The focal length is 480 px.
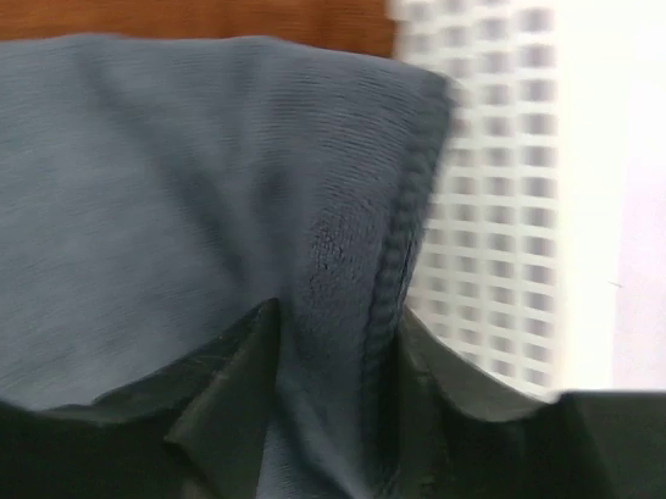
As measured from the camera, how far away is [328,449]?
0.426 feet

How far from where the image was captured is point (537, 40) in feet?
0.481

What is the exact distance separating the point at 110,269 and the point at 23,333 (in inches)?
1.02

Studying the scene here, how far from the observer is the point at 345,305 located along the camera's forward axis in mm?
121

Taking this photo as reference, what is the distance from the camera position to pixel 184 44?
0.135 meters

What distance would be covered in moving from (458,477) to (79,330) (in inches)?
4.43

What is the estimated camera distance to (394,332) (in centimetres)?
11.6

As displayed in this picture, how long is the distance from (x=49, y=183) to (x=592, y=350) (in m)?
0.180

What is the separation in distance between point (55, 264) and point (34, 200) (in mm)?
17

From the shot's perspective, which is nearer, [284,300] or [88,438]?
[88,438]

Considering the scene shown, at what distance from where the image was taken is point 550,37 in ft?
0.470

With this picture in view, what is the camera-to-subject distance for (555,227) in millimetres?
158

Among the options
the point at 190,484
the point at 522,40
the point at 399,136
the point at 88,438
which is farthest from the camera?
the point at 522,40

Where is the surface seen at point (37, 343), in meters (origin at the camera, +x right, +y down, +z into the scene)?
(-0.077, 0.024, 0.126)

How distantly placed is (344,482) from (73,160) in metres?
0.113

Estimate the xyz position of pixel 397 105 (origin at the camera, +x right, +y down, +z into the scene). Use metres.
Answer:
(0.016, -0.035, 0.116)

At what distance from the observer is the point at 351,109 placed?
118 mm

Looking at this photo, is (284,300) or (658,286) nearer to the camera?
(284,300)

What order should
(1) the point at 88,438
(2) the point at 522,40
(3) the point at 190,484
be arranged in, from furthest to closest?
(2) the point at 522,40 > (3) the point at 190,484 > (1) the point at 88,438

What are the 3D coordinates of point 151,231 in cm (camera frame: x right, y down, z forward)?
(-5.1, -0.5, 13.8)

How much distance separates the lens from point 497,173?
0.554 feet

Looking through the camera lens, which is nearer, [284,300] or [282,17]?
[284,300]
